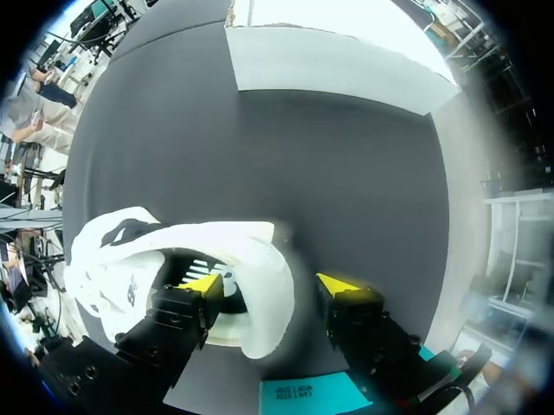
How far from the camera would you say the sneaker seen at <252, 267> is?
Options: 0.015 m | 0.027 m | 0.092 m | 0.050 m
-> 0.092 m
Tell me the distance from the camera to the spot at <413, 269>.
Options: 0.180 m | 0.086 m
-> 0.180 m
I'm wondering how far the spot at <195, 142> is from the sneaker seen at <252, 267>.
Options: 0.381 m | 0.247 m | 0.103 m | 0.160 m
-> 0.160 m
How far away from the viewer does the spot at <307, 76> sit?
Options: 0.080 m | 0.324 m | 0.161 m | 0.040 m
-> 0.161 m
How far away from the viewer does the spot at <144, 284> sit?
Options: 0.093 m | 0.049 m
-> 0.093 m
